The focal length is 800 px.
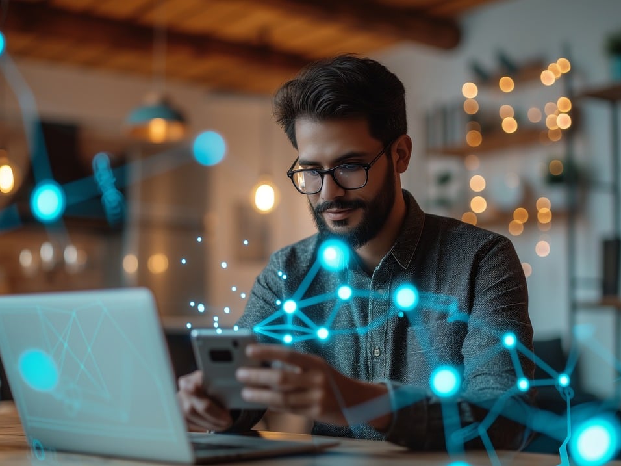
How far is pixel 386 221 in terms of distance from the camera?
194cm

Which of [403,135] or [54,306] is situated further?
[403,135]

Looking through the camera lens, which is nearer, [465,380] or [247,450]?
[247,450]

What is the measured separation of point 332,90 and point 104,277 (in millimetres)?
5713

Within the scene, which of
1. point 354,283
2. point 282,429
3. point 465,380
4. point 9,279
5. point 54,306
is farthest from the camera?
point 9,279

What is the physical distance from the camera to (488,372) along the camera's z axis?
59.5 inches

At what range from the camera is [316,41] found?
6426 mm

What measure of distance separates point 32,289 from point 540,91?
4383mm

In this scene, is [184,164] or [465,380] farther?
[184,164]

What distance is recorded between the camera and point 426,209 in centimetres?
580

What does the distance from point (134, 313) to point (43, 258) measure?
6.04 m

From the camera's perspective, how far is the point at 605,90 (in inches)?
175

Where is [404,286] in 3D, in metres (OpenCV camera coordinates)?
(0.22, 0.12, 1.88)

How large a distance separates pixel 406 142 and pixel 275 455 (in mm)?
1001

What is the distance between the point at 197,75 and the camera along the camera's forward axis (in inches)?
291

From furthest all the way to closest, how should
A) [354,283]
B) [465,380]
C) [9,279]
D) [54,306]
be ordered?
[9,279], [354,283], [465,380], [54,306]

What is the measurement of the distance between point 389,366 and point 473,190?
3.96 metres

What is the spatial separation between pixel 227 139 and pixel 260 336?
6.07m

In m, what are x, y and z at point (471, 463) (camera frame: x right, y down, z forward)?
(0.24, 0.34, 1.19)

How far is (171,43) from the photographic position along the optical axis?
629 centimetres

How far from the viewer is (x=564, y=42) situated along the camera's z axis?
16.6 ft

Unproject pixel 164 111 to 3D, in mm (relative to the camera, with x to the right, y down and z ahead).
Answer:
(-875, -729, 4822)

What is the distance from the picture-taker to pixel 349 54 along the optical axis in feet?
6.68
